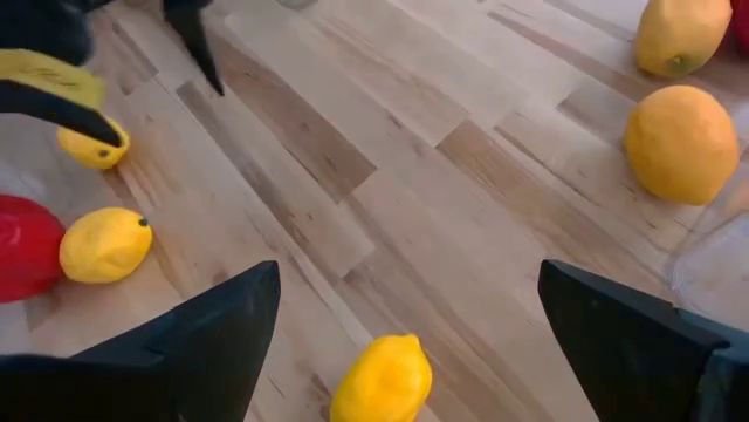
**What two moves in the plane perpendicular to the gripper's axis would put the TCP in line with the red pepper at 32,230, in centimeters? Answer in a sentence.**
To line the gripper up with the red pepper at 32,230 in its own frame, it should move 27.3 centimeters left and 5.6 centimeters down.

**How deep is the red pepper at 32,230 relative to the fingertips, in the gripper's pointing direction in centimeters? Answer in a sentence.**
The forward offset of the red pepper at 32,230 from the gripper's fingertips along the gripper's pointing direction is 16.4 centimeters.

